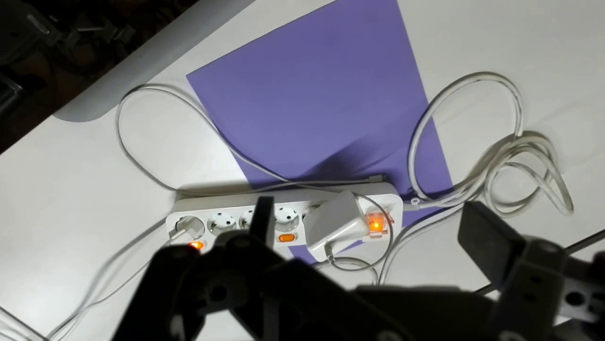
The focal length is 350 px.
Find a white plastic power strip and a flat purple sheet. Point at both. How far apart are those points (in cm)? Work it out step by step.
White plastic power strip: at (283, 201), depth: about 45.4 cm
Flat purple sheet: at (326, 94), depth: about 43.4 cm
Gap across the image: about 14.6 cm
Depth gap = 45.4 - 43.4 = 2.0 cm
Total distance = sqrt(gap across the image^2 + depth gap^2) = sqrt(14.6^2 + 2.0^2) = 14.7 cm
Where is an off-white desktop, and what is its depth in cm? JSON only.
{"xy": [71, 189], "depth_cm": 47.1}
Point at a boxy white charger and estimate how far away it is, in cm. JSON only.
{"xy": [335, 218], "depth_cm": 40.4}
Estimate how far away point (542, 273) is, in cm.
9.4
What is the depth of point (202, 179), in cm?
47.5
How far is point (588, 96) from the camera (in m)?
0.454
